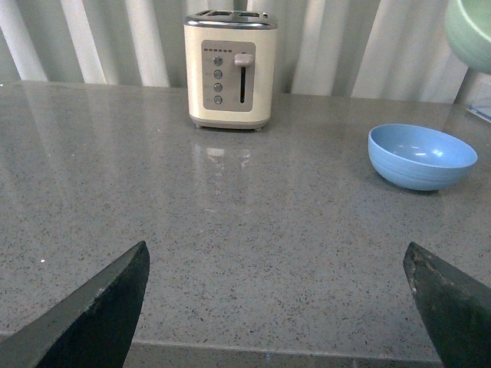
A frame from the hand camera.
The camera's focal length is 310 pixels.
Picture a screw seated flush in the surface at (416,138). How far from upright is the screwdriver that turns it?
78 degrees
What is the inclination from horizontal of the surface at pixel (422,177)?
71 degrees
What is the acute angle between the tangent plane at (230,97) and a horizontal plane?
86 degrees
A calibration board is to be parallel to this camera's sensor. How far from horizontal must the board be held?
58 degrees
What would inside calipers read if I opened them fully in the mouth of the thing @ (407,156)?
123 mm
